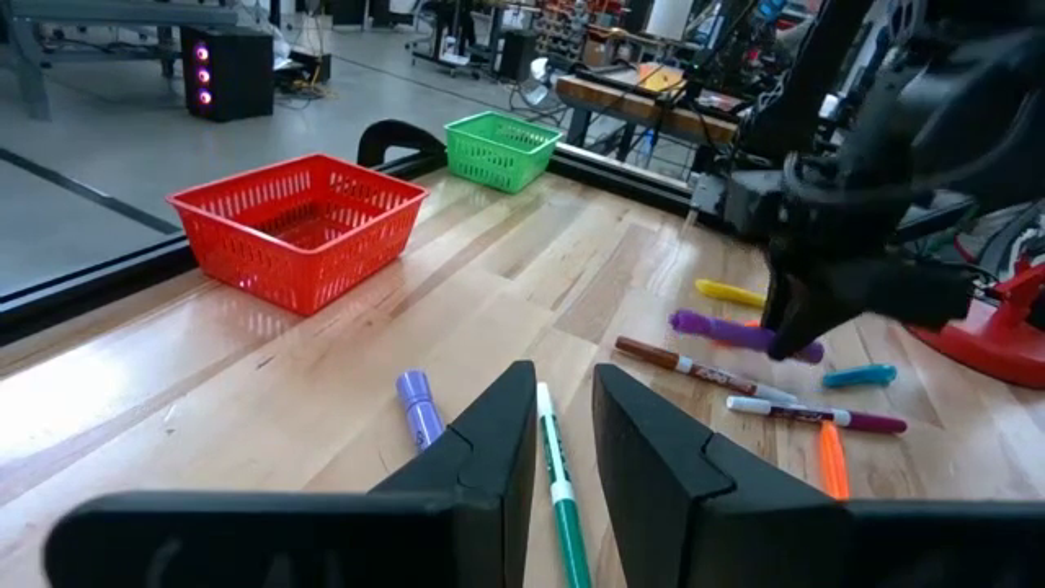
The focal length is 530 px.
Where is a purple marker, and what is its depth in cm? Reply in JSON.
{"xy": [753, 337], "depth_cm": 40.2}
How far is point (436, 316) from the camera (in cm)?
38.8
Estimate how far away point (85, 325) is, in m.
0.300
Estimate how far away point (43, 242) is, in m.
1.861
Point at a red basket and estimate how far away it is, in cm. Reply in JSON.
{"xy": [299, 226], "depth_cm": 44.7}
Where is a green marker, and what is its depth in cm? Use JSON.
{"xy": [567, 515], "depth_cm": 24.9}
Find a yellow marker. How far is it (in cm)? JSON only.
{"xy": [715, 291], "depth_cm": 52.3}
